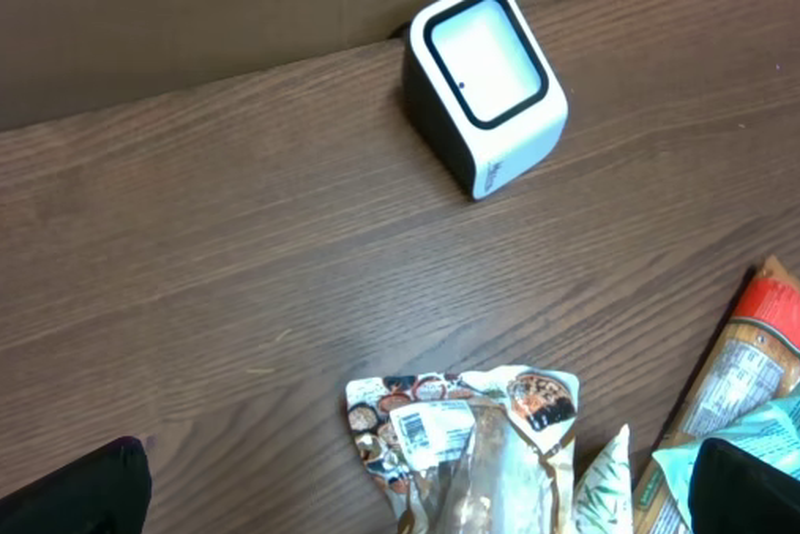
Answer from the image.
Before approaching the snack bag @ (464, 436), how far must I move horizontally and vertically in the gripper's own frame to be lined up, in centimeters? Right: 3.2 cm / down: 14.8 cm.
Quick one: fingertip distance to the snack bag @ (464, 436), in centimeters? Around 22.8 cm.
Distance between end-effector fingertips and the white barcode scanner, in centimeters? Around 31.1 cm.
